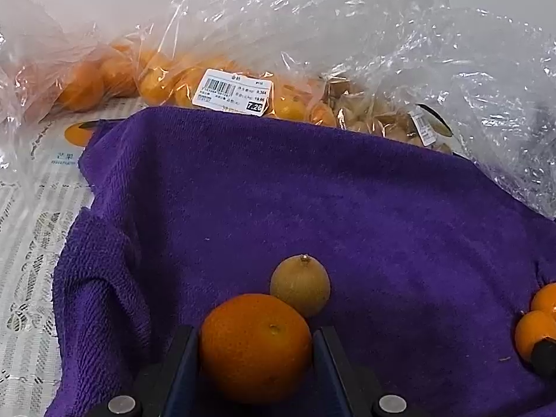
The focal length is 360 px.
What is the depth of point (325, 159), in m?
0.237
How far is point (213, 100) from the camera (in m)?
0.270
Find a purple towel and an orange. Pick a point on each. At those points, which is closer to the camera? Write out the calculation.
Purple towel: at (432, 258), depth: about 21.4 cm
Orange: at (256, 351), depth: about 10.8 cm
Compare the depths: 10.8 < 21.4
Answer: orange
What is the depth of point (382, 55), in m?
0.293
